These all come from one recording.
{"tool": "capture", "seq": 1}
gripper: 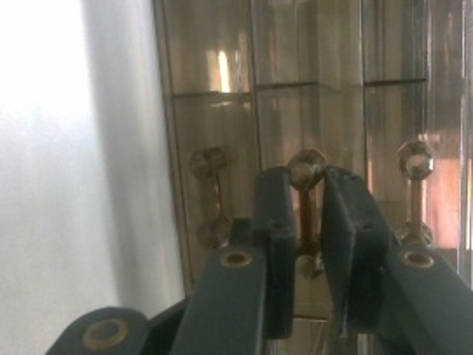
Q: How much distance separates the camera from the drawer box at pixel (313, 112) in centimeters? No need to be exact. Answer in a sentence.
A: The z-distance from the camera to the drawer box at pixel (313, 112) is 10 centimetres.
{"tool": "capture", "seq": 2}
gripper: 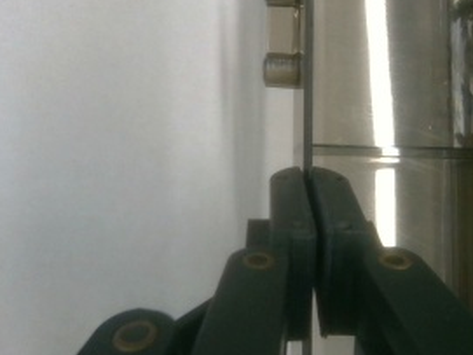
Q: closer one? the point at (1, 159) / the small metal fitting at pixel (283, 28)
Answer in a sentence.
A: In this photo, of the point at (1, 159) and the small metal fitting at pixel (283, 28), the one closer to the camera is the small metal fitting at pixel (283, 28).
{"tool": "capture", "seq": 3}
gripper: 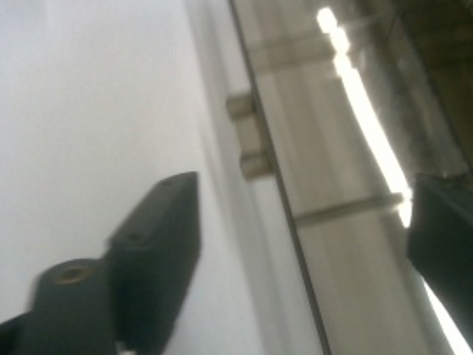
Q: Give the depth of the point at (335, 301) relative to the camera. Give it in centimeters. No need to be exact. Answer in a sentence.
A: From the look of it, the point at (335, 301) is 17 centimetres from the camera.
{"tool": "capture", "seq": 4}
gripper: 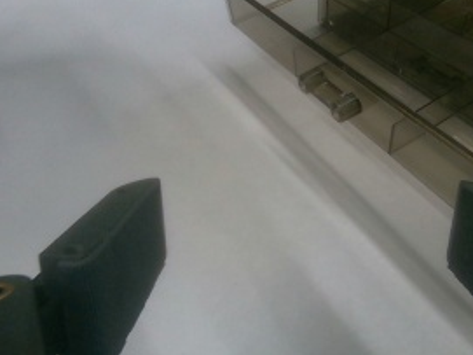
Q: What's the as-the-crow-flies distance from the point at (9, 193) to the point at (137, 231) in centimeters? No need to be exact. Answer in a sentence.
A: Going straight from the point at (9, 193) to the point at (137, 231) covers 17 centimetres.
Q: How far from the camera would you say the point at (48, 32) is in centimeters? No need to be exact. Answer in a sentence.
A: The distance from the camera to the point at (48, 32) is 34 centimetres.
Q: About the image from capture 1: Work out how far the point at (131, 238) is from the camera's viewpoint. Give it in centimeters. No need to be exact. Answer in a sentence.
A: The camera's distance to the point at (131, 238) comes out to 13 centimetres.
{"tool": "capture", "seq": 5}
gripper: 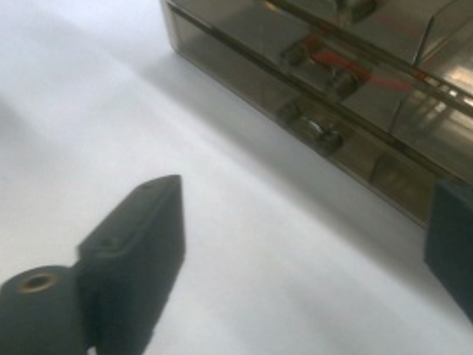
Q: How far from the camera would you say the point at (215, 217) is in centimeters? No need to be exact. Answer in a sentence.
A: Looking through the camera, the point at (215, 217) is about 18 centimetres away.
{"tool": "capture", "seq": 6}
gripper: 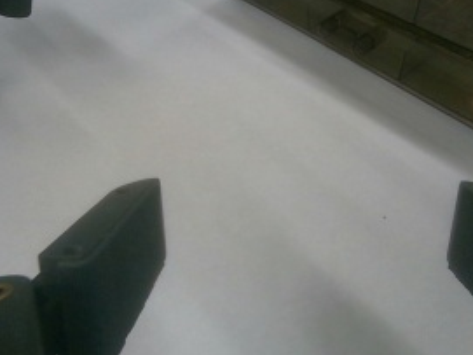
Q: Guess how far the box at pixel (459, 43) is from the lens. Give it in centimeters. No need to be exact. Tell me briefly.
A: The depth of the box at pixel (459, 43) is 16 centimetres.
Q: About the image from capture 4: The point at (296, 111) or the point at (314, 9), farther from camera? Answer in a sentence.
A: Measured from the camera, the farther of the point at (296, 111) and the point at (314, 9) is the point at (314, 9).
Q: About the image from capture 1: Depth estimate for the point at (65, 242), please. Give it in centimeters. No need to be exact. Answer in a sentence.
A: Looking through the camera, the point at (65, 242) is about 11 centimetres away.
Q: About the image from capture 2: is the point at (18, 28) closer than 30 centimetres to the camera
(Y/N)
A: Y
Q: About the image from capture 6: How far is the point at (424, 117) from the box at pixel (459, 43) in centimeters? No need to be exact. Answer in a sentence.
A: A straight line from the point at (424, 117) to the box at pixel (459, 43) would be 4 centimetres long.
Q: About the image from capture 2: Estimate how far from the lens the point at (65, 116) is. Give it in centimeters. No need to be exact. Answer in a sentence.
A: Looking through the camera, the point at (65, 116) is about 16 centimetres away.
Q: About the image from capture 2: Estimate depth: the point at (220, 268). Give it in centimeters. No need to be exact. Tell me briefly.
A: The depth of the point at (220, 268) is 16 centimetres.
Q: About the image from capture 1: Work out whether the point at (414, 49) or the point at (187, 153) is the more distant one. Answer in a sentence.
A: Given the point at (414, 49) and the point at (187, 153), the farther one from the lens is the point at (187, 153).
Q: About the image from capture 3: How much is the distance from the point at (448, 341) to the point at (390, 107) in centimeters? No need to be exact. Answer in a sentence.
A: The real-world distance between the point at (448, 341) and the point at (390, 107) is approximately 12 centimetres.
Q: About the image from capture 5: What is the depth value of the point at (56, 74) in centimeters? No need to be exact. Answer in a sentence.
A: The point at (56, 74) has a depth from the camera of 25 centimetres.
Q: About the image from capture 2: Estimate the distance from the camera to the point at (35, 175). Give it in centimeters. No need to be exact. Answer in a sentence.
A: The camera's distance to the point at (35, 175) comes out to 16 centimetres.
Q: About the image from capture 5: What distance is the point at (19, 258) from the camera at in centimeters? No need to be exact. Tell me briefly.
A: The depth of the point at (19, 258) is 18 centimetres.
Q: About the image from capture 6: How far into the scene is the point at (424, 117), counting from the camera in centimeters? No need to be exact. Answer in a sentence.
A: The camera sees the point at (424, 117) at a depth of 19 centimetres.
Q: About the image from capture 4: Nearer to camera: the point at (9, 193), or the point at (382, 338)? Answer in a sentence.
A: Of the point at (9, 193) and the point at (382, 338), the lower depth value goes to the point at (382, 338).
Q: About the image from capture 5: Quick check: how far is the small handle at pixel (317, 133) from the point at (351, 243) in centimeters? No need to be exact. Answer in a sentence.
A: The vector from the small handle at pixel (317, 133) to the point at (351, 243) has a length of 6 centimetres.
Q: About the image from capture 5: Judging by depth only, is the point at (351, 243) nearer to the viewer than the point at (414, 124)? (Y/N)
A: N
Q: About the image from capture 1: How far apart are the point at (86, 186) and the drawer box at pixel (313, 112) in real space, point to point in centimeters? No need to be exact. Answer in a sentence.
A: Measured point to point, the point at (86, 186) and the drawer box at pixel (313, 112) are 7 centimetres apart.
